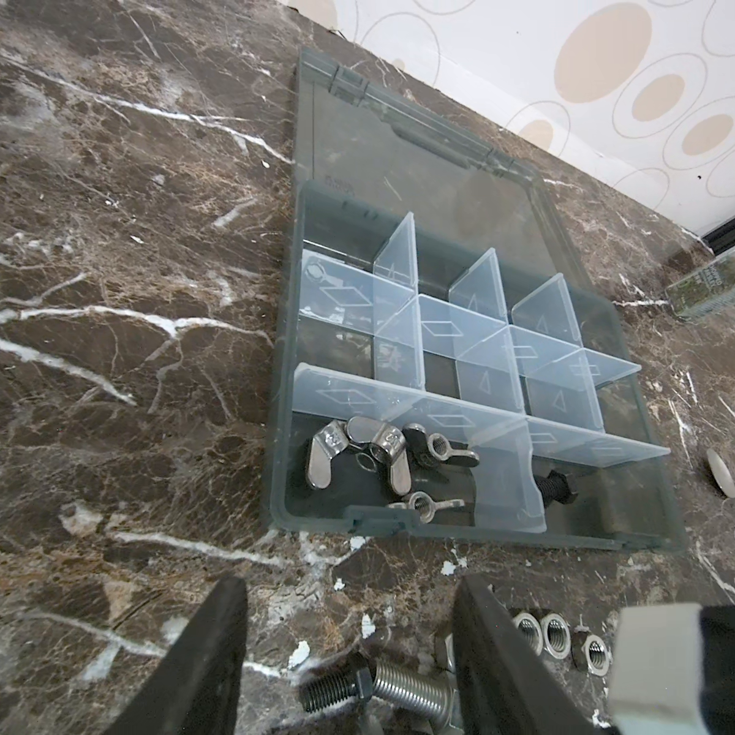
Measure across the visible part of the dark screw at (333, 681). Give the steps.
Real size ≈ 3.5 cm
Edge pixels: (300, 689), (373, 673)
Size in the image = √((373 - 300)² + (689 - 673)²) = 75 px
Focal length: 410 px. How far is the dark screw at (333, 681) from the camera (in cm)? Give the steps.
Distance from the camera = focal length × real size / size in the image = 410 × 3.5 / 75 = 19.1 cm
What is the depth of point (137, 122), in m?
0.284
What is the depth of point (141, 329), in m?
0.231
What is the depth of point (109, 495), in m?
0.195
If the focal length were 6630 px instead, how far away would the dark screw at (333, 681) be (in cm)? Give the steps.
Distance from the camera = focal length × real size / size in the image = 6630 × 3.5 / 75 = 309.4 cm
